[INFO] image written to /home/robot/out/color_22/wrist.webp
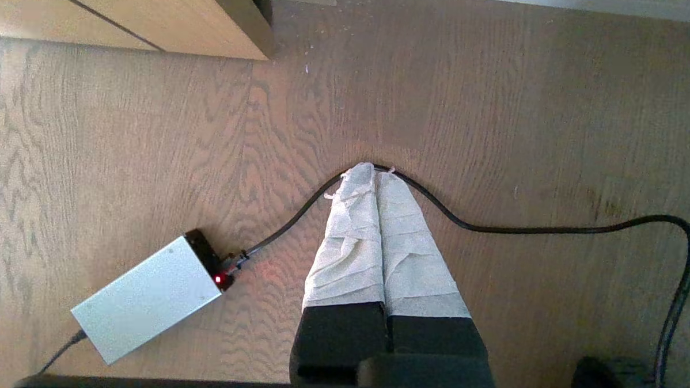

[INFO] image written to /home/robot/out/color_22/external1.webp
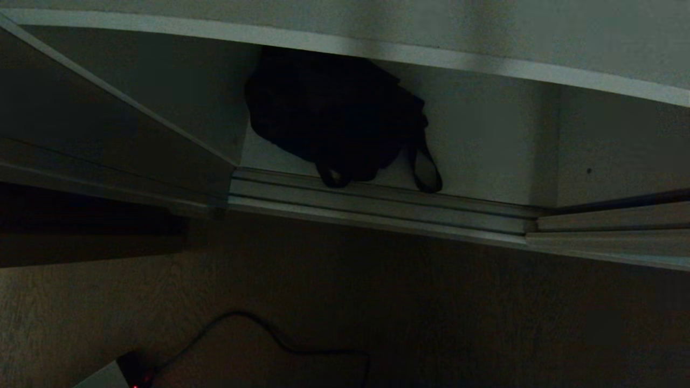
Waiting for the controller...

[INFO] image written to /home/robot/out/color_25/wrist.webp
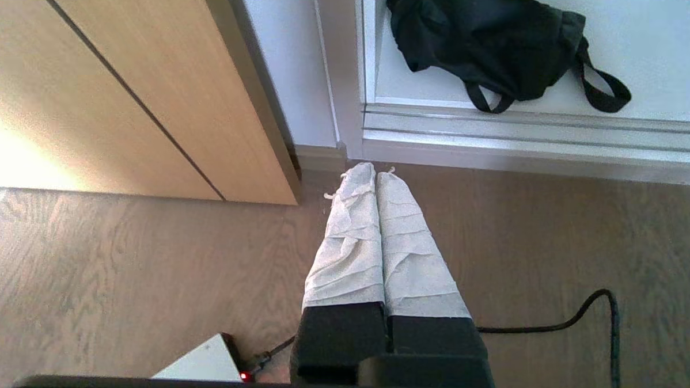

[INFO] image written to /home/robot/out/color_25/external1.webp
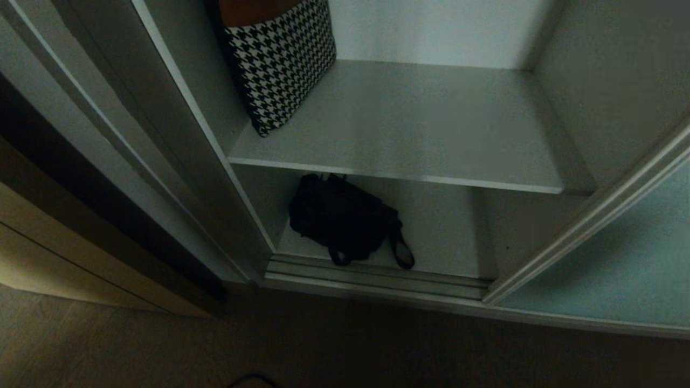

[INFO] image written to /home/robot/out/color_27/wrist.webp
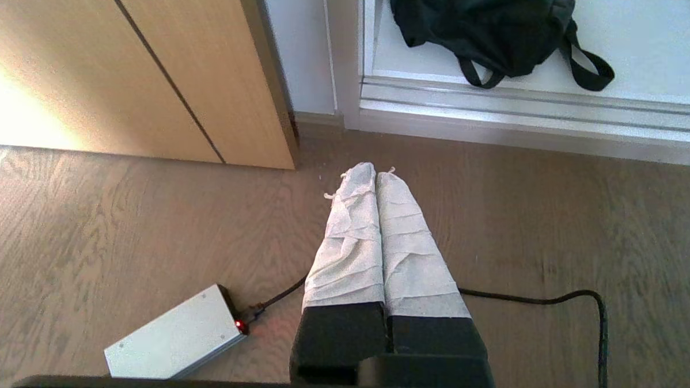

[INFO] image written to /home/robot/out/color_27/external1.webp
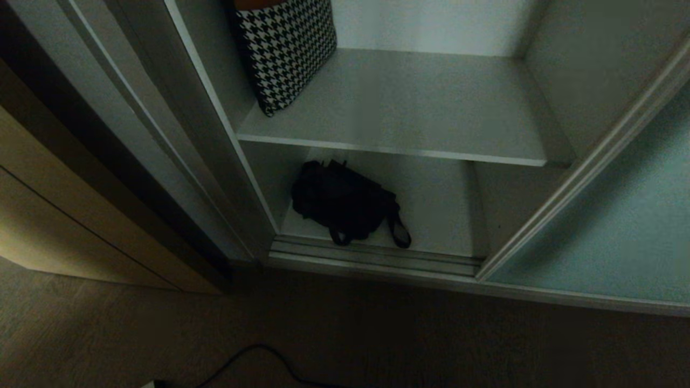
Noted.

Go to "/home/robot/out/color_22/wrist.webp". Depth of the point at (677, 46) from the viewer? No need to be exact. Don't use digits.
fifty-three centimetres

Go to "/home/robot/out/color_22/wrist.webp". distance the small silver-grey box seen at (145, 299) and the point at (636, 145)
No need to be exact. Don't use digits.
seventy-five centimetres

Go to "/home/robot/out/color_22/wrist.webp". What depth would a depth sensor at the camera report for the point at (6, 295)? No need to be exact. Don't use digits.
sixty centimetres

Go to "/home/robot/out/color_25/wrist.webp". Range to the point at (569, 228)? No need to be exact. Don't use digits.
seventy-three centimetres

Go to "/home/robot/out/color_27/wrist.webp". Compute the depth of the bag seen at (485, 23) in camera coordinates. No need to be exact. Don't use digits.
seventy-eight centimetres

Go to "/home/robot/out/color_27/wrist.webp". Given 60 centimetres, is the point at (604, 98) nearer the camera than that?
no

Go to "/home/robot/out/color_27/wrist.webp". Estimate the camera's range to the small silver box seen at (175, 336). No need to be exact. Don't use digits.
sixty-three centimetres

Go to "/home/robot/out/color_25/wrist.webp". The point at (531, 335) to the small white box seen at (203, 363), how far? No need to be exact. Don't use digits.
fifty-seven centimetres

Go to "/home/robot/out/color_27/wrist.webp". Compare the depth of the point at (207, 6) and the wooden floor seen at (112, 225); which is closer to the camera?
the point at (207, 6)

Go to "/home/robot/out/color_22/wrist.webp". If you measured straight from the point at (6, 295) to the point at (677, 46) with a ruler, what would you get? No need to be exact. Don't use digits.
one hundred ten centimetres

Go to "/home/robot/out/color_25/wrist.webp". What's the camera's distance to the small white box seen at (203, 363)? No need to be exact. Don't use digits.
sixty-two centimetres

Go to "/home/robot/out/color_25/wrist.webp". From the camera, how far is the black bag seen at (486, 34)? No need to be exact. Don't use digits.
seventy-five centimetres

